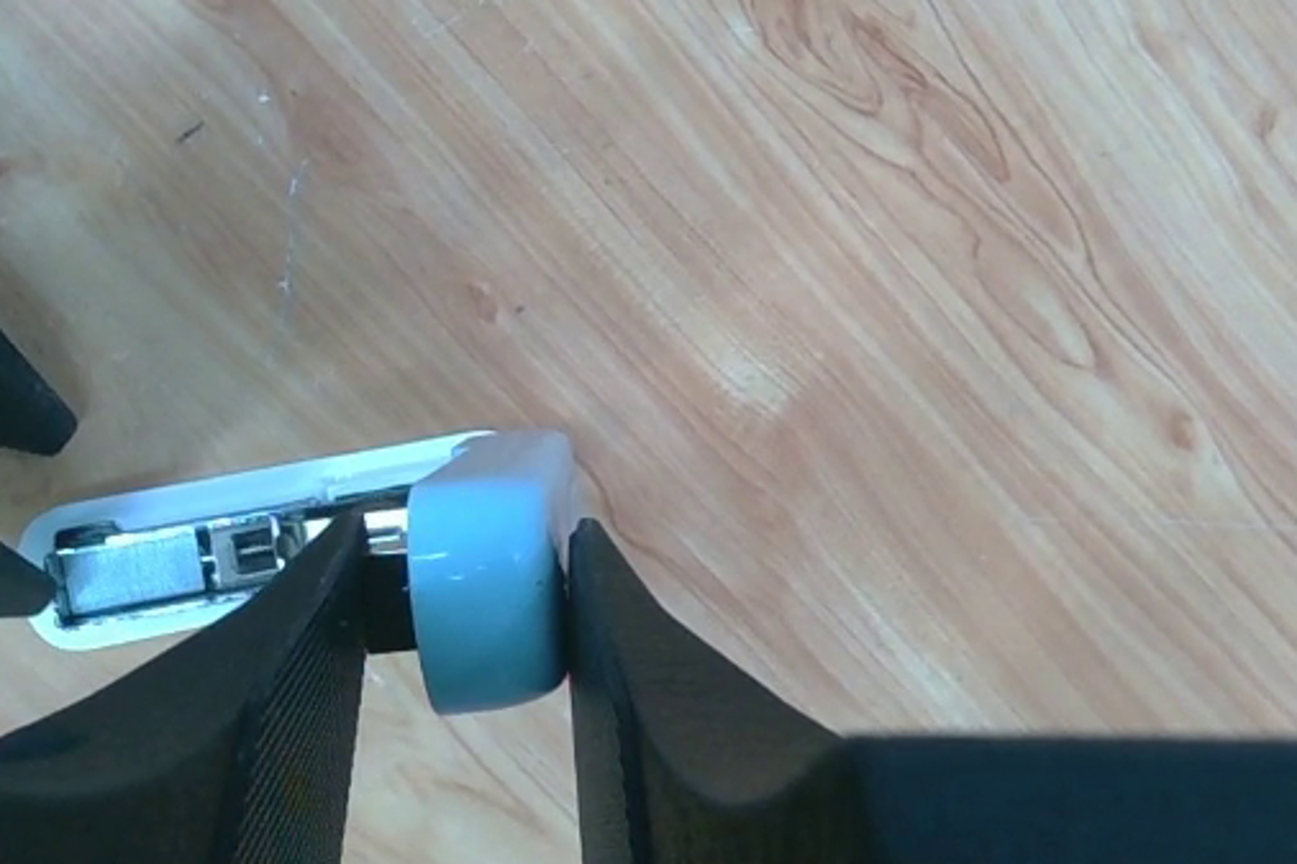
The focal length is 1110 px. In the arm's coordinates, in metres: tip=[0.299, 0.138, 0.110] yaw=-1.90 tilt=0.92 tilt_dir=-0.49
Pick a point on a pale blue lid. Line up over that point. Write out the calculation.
Pale blue lid: at (493, 573)
Going straight down, the gripper lands at: (469, 543)
Offset right in the picture ≈ -0.002 m
Offset up in the picture ≈ -0.002 m
Picture right, in the arm's axes = (cos(yaw), sin(yaw)) = (cos(-1.90), sin(-1.90)) = (-0.323, -0.946)
Picture up, in the arm's axes = (-sin(yaw), cos(yaw)) = (0.946, -0.323)
Move = offset right × picture right + offset up × picture up = -0.002 × (-0.323, -0.946) + (-0.002) × (0.946, -0.323) = (-0.001, 0.003) m
Target = tip + move = (0.299, 0.138) + (-0.001, 0.003) = (0.298, 0.141) m
Length of the move = √((-0.001)² + 0.003²) = 0.003 m
Lined up to begin with (within 0.02 m)? 0.003 < 0.02, so yes
